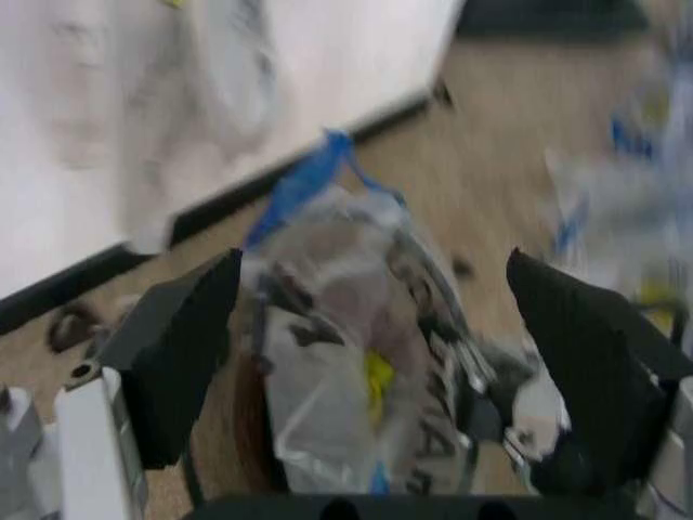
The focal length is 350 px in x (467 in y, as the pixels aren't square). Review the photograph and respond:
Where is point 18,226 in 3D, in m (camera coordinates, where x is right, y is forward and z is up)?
(-0.386, 0.413, 0.030)

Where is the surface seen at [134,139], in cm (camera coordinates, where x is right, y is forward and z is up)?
(-18.4, 30.7, 8.0)

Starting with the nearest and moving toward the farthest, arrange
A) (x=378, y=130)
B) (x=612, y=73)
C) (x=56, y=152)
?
(x=56, y=152)
(x=378, y=130)
(x=612, y=73)

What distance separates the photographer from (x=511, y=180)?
2.623ft

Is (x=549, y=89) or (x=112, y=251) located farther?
(x=549, y=89)

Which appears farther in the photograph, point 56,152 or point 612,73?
point 612,73

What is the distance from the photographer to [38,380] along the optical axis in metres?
0.473

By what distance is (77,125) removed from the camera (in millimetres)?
362

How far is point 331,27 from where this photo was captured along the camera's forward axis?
1.700 feet

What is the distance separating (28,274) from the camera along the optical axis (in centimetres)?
46.1

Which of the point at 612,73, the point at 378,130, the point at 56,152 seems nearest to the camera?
the point at 56,152

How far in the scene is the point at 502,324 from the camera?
2.117 feet

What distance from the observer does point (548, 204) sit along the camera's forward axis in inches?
30.79

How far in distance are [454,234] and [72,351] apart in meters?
0.665

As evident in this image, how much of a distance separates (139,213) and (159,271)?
258 mm

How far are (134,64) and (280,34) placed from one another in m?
0.232

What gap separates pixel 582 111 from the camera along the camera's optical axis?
0.947 metres

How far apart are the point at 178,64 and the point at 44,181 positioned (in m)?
0.213

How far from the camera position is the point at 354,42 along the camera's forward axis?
565 mm

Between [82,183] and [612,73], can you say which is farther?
[612,73]

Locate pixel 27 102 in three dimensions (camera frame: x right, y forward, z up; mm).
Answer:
(-308, 339, 116)

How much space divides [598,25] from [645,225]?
677 mm

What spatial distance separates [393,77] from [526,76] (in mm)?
512
